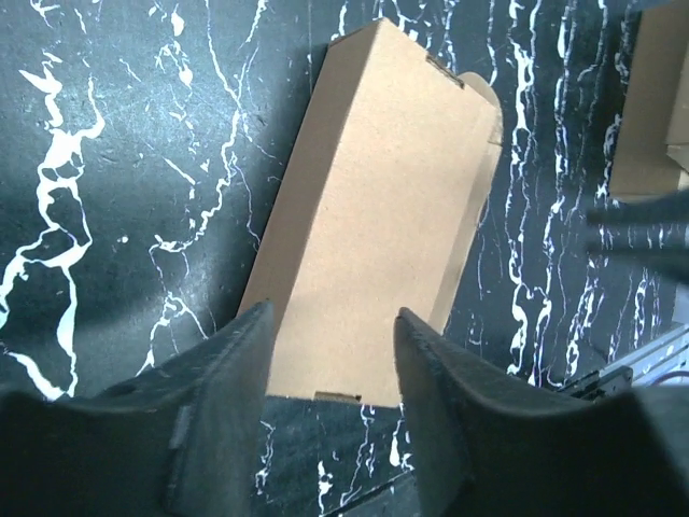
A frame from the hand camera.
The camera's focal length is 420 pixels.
Quick one: depth of the point at [127, 397] in inches? Digits only.
=> 2.6
Okay, the point at [450, 447] versus the point at [606, 372]: which one's closer to the camera?
=> point at [450, 447]
Estimate how far from the lens the point at [329, 368] is. Give it in inches. Digits only.
=> 8.1
Where along the depth axis is the point at [630, 250], counting from the camera in inches? Digits only.
=> 7.7
How far is the point at [490, 225] from where the picture was taken in inches? Digits only.
=> 13.3
How far is the point at [511, 66] from me, looking through this camera in inches? Digits only.
=> 12.6
distance the point at [490, 225] and the point at [511, 66]
Give it in inches. Digits only.
=> 4.8
